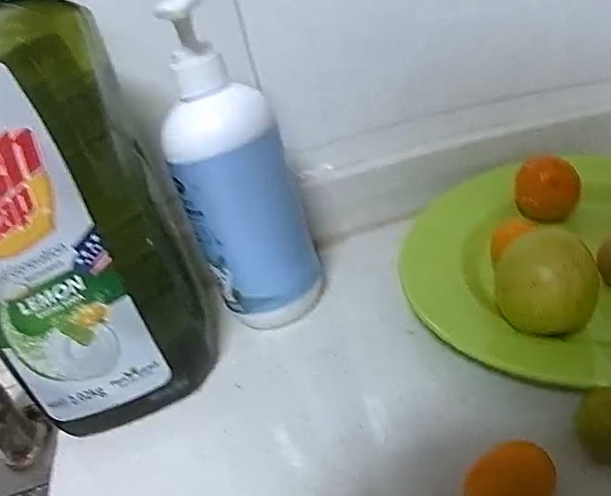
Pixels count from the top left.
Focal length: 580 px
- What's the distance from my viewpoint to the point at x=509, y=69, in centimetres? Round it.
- About 37 centimetres.
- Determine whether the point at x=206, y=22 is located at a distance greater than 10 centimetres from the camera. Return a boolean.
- True
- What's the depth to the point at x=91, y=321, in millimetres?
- About 259 millimetres.
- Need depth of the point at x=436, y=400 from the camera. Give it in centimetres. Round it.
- About 25 centimetres.
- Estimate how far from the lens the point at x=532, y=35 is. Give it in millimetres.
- About 357 millimetres.
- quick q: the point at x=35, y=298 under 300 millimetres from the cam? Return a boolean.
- True
